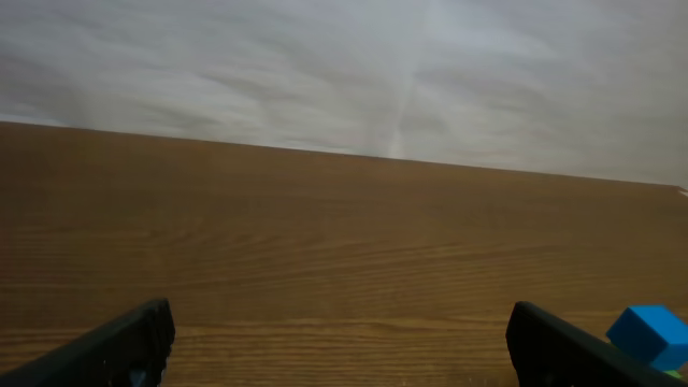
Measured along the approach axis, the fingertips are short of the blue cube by 0.10 metres.
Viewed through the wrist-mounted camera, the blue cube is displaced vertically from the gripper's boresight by 0.10 metres down.
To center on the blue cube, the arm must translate right.
